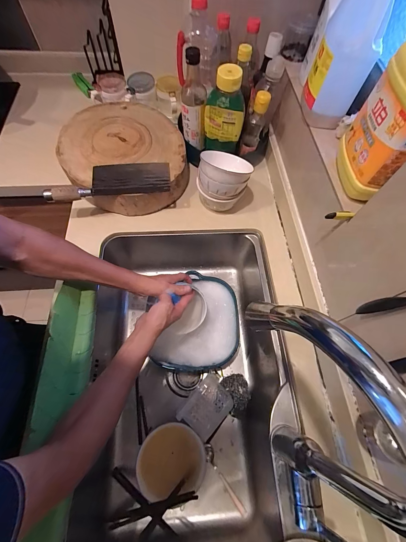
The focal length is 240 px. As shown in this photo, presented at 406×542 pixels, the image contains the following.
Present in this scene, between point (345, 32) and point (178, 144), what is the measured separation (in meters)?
0.40

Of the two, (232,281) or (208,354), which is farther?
(232,281)

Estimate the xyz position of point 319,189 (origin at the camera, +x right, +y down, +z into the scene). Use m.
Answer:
(0.327, -0.229, 0.678)

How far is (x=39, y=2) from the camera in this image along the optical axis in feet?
2.43

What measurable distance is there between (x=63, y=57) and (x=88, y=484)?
4.183 ft

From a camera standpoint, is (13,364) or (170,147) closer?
(13,364)

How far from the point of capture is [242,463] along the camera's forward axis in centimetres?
57.4

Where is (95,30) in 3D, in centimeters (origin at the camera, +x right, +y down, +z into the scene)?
(-34.2, -76.5, 76.5)

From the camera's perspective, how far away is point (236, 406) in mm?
622

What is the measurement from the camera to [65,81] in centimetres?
85.7

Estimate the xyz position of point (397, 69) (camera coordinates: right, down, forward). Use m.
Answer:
(0.272, -0.282, 0.336)

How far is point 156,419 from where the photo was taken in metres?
0.61

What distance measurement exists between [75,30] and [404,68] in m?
0.96

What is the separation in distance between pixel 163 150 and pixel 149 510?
81.1 cm

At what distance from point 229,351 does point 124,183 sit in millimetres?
502

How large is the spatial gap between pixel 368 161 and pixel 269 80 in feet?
1.15

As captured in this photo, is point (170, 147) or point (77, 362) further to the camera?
point (170, 147)

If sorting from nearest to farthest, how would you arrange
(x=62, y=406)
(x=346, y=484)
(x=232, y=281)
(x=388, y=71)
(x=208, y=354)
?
(x=346, y=484) < (x=388, y=71) < (x=62, y=406) < (x=208, y=354) < (x=232, y=281)

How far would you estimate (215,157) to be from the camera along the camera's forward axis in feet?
1.97

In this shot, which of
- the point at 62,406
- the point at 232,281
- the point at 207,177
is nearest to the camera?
the point at 62,406

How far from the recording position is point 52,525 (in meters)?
0.39

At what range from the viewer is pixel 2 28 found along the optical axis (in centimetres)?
91.0

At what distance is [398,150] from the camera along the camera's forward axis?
0.34 meters
